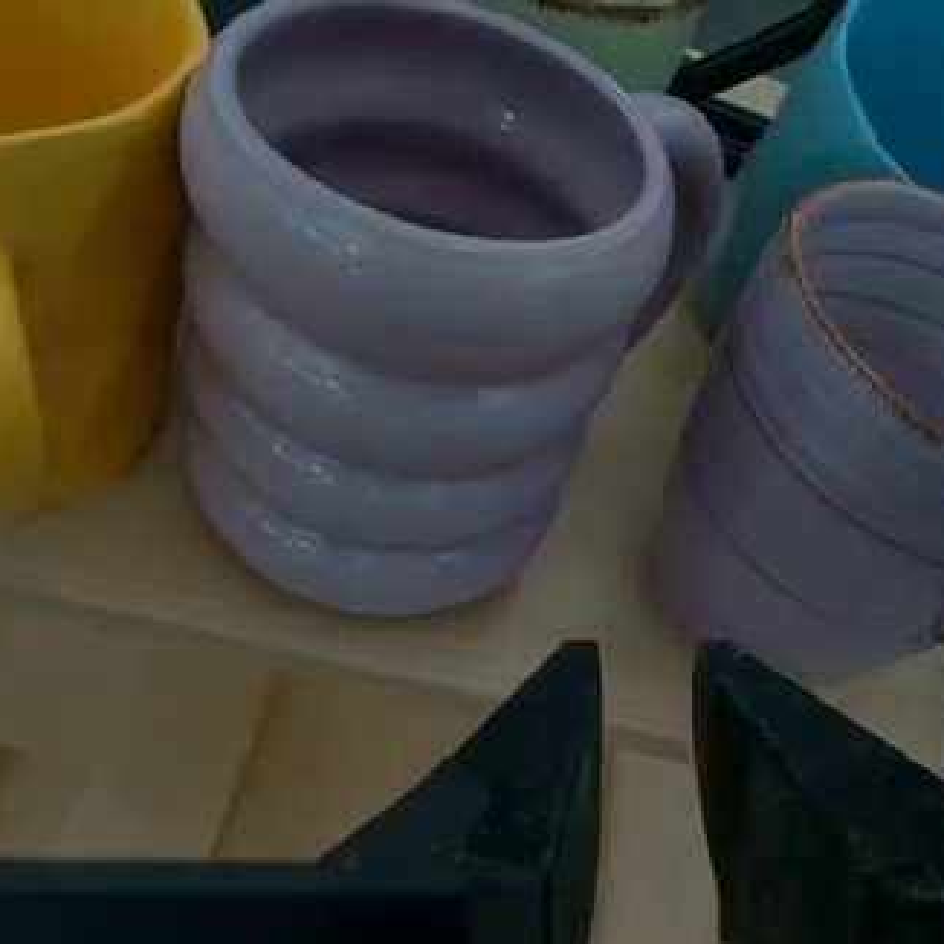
Relative to the hand, does the light blue mug near (939, 102) fall on the left or right?
A: left
B: right
B
I need to center on the lavender coffee mug near (896, 331). Shift left or right?
A: left
B: right
B
Report the distance the light blue mug near (939, 102) lies ahead of the fingertips along the gripper's heading.
A: 8 inches
B: 2 inches
C: 4 inches
D: 16 inches
A
How much more forward travel do the fingers need to be level with the lavender coffee mug near (896, 331)?
A: 5 inches
B: 3 inches
A
